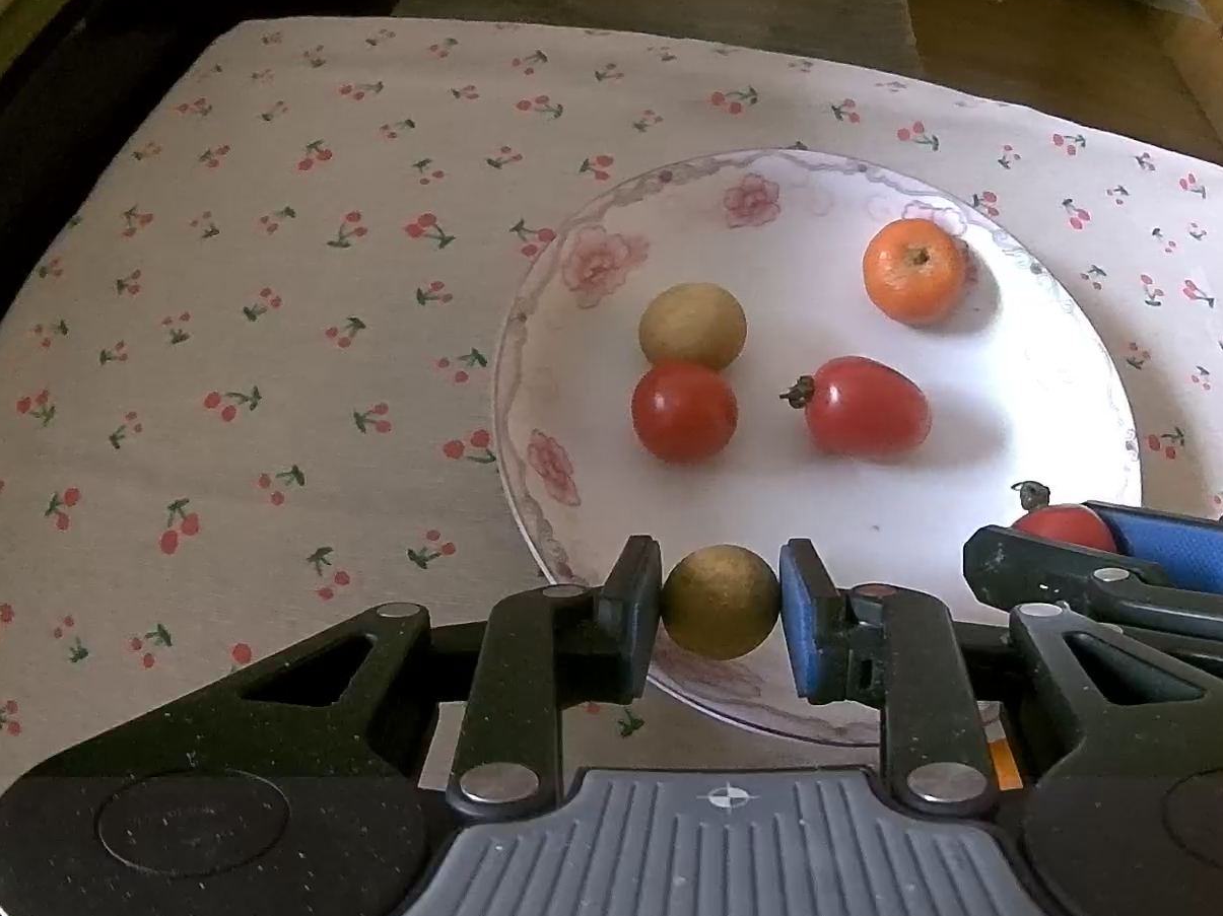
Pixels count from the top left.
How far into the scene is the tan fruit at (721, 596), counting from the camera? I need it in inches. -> 5.3
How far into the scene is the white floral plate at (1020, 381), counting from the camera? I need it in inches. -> 9.4
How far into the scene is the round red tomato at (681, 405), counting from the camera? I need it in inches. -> 7.7
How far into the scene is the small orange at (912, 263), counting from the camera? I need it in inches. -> 9.1
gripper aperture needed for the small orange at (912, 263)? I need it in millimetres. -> 33
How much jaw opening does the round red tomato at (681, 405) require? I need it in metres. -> 0.028
